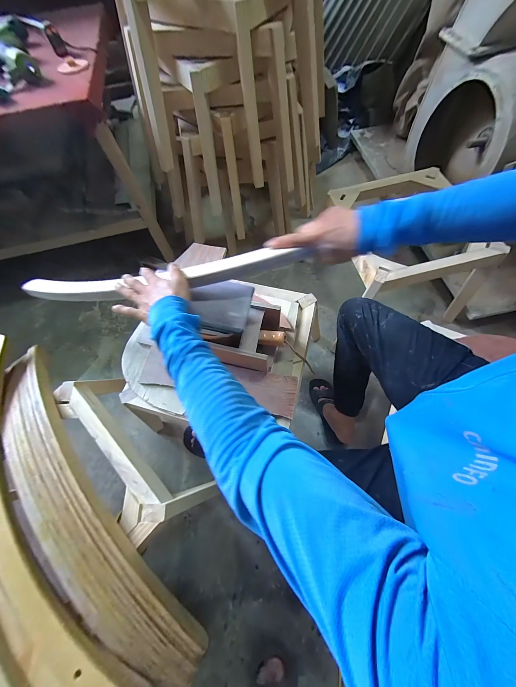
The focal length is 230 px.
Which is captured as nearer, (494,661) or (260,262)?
(494,661)

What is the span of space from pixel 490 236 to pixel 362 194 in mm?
735

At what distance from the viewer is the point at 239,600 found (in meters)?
0.758

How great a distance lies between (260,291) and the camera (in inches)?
28.04

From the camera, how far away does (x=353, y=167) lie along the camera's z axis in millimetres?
1569

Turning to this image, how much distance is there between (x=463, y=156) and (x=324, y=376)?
118.8 cm

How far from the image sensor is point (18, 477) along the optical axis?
51.1 centimetres

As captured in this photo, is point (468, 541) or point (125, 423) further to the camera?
point (125, 423)

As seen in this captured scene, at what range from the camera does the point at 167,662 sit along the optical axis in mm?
443

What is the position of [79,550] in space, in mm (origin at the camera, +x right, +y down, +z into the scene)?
(-345, 400, 456)

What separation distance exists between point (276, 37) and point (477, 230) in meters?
0.761

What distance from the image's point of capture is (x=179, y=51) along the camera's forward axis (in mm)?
680

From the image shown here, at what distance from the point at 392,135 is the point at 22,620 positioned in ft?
8.104

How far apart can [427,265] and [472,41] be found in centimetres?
85.5

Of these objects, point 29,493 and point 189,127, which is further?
point 189,127

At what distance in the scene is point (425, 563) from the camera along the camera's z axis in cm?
13.6

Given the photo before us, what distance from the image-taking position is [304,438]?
0.883 metres

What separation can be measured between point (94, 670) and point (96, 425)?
0.418 metres

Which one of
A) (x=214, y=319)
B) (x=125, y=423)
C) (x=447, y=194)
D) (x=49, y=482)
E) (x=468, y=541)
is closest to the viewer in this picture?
(x=468, y=541)

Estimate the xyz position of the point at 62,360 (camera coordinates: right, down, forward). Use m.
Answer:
(-0.938, 0.079, 1.124)

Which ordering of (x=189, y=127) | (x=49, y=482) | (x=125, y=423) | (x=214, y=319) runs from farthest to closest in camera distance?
(x=125, y=423) → (x=189, y=127) → (x=49, y=482) → (x=214, y=319)

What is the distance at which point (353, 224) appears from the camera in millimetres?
363

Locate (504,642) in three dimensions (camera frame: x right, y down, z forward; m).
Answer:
(0.102, 0.123, 0.096)
